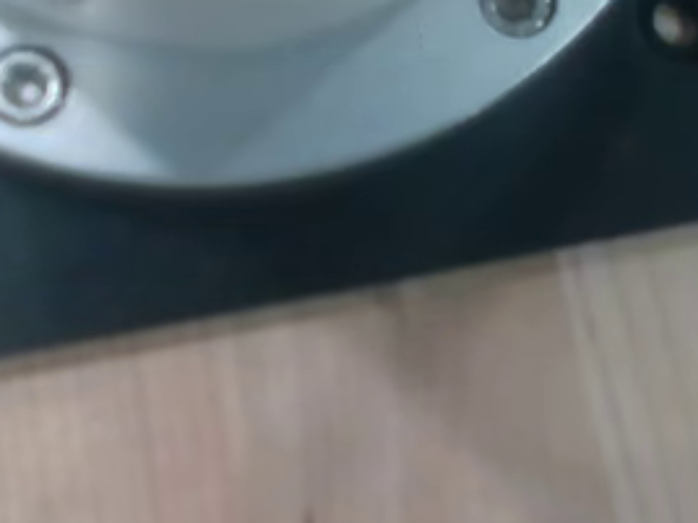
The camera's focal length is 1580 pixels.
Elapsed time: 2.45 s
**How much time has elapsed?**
2.45 s

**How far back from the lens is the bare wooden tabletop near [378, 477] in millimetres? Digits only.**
183

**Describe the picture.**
A blurry close-up shows a rounded silver metal part with screws on a flat black plate, above a pale wooden surface.

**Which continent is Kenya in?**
Africa

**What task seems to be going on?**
Unclear; no task is visible

